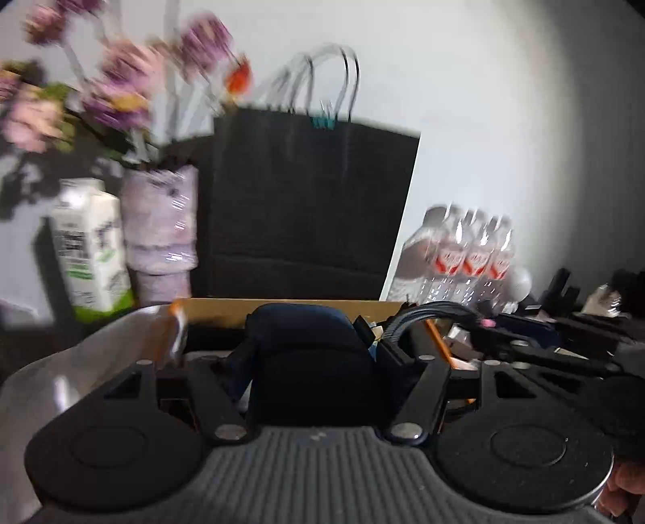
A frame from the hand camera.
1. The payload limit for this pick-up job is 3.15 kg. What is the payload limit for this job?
3.15 kg
2. camera to the cardboard box seen at (x=221, y=312) distance pls
Answer in a sentence.
I'd say 36.1 cm.
3. Quick check: how far is point (x=161, y=221) from the cardboard box seen at (x=221, y=312)? Answer in a sentence.
They're about 14.2 cm apart.
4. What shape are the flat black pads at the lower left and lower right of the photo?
Round, like discs
5. Compare the depth of the dark blue soft case seen at (x=306, y=334) and point (x=208, y=132); which is closer to the camera? Answer in a sentence.
The dark blue soft case seen at (x=306, y=334) sits closer.
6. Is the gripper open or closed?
The gripper is open, with its two sides spread apart.
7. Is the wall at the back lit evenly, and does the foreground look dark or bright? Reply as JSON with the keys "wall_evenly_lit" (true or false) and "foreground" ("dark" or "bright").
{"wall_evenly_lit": false, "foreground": "dark"}
